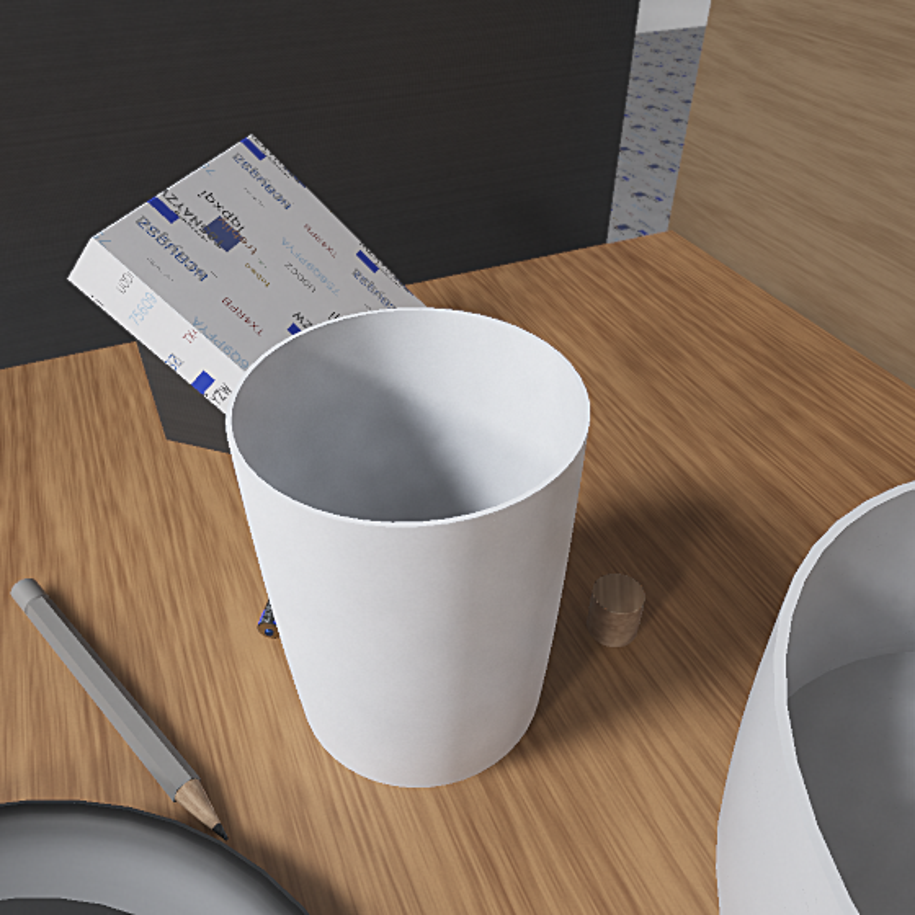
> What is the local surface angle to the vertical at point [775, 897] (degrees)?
3
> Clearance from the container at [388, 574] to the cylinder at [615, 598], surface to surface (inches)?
0.9
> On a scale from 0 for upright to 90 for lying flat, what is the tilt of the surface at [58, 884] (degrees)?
72
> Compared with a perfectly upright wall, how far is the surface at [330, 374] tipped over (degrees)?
0
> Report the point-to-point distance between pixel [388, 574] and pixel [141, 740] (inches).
5.5
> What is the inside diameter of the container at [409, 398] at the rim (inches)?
3.8
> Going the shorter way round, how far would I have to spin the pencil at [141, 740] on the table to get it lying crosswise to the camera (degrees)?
43
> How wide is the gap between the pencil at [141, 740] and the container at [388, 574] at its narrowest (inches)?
1.5
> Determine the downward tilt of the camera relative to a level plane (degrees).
41
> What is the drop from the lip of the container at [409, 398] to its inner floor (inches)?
5.0
